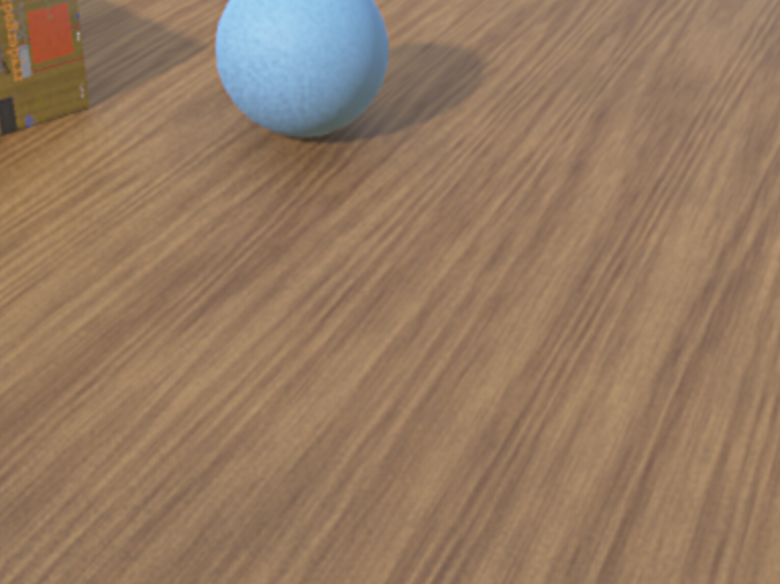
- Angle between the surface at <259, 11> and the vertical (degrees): 43°
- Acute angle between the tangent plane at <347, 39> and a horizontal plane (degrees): 65°
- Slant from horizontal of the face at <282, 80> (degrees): 88°
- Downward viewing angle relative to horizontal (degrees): 33°
